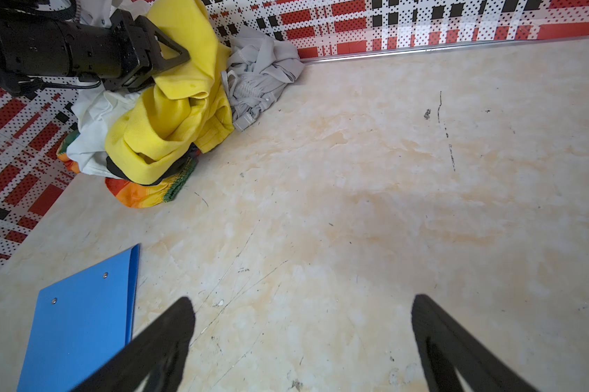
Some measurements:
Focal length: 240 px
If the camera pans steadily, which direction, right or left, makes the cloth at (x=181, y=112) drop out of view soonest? right
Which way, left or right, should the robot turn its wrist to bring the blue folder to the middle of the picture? left
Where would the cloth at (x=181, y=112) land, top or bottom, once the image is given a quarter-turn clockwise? top
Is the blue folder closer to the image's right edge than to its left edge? no
